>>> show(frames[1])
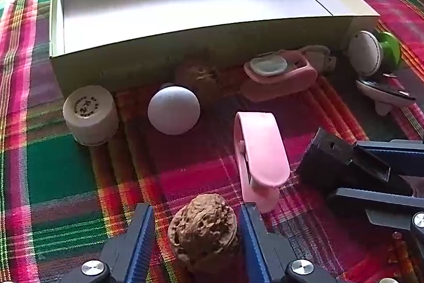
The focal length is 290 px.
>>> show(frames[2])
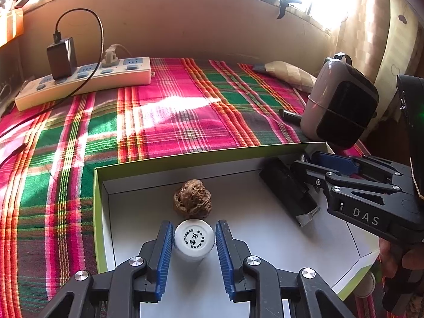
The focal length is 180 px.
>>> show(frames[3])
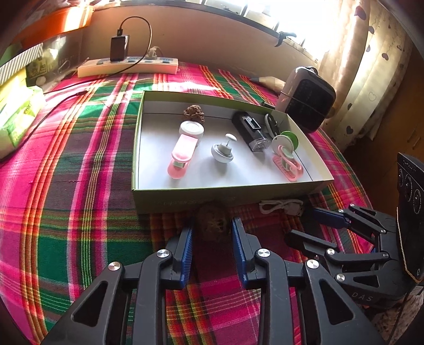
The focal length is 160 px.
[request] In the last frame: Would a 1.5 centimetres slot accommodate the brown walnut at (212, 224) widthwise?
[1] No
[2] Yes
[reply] [1] No
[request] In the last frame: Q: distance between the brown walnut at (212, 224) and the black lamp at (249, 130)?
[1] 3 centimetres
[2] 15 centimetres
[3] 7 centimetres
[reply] [2] 15 centimetres
